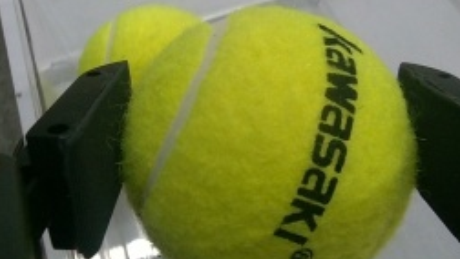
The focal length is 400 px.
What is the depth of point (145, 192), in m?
0.09
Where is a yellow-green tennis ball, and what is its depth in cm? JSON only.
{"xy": [271, 137], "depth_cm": 7.5}
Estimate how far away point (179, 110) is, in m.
0.08
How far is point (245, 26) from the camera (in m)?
0.09
